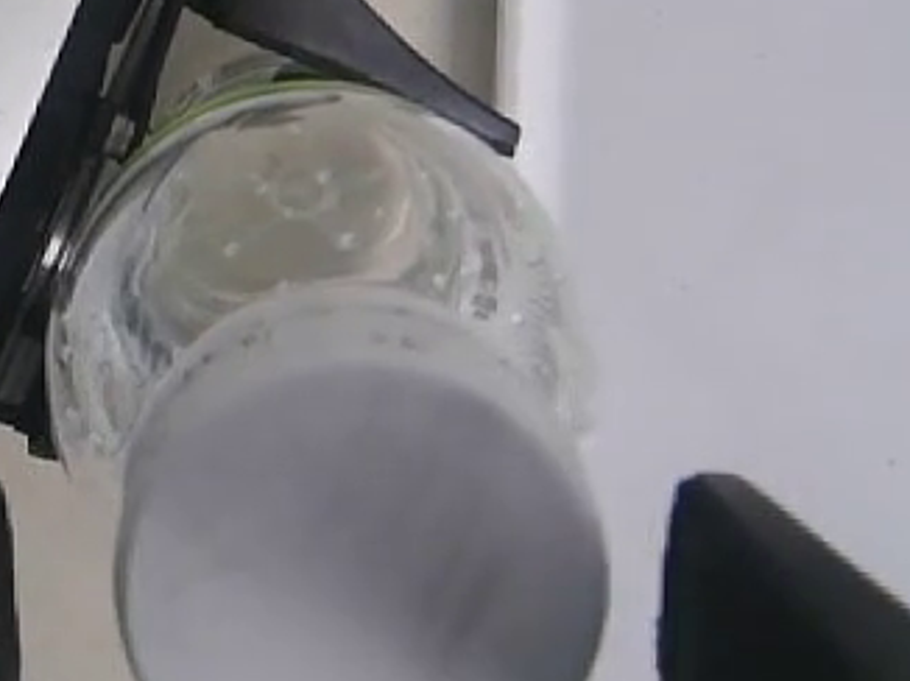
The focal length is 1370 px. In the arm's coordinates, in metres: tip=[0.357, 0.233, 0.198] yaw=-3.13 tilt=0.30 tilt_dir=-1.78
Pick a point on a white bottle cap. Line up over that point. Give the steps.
White bottle cap: pixel (361, 609)
Spot straight below the gripper: (345, 583)
Error right in the picture ~ 0.000 m
Error up in the picture ~ 0.003 m
Picture right, in the arm's axes = (cos(yaw), sin(yaw)) = (cos(-3.13), sin(-3.13)) = (-1.000, -0.012)
Picture up, in the arm's axes = (-sin(yaw), cos(yaw)) = (0.012, -1.000)
Move = error right * picture right + error up * picture up = 0.000 * (-1.000, -0.012) + 0.003 * (0.012, -1.000) = (0.000, -0.003) m
Goal = tip + move = (0.357, 0.233) + (0.000, -0.003) = (0.357, 0.230) m
Distance to move = sqrt(0.000**2 + (-0.003)**2) = 0.003 m
Lined up already (within 0.02 m)? 0.003 < 0.02, so yes
